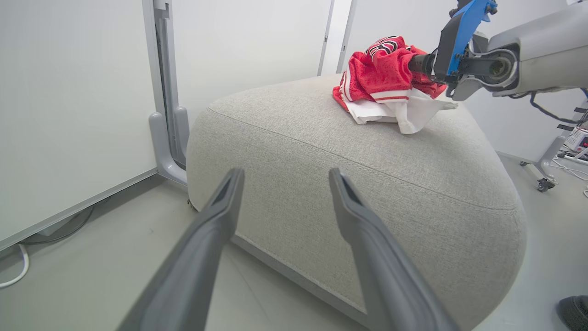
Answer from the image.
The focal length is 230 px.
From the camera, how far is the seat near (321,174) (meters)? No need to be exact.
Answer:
around 0.30 meters
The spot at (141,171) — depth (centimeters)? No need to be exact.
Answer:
around 60 centimeters
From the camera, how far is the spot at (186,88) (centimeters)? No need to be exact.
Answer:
around 65 centimeters
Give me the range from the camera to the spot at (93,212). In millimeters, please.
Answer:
around 564 millimeters
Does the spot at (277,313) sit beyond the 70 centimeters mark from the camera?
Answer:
nope
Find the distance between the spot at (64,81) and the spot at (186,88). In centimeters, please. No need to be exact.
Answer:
around 29 centimeters
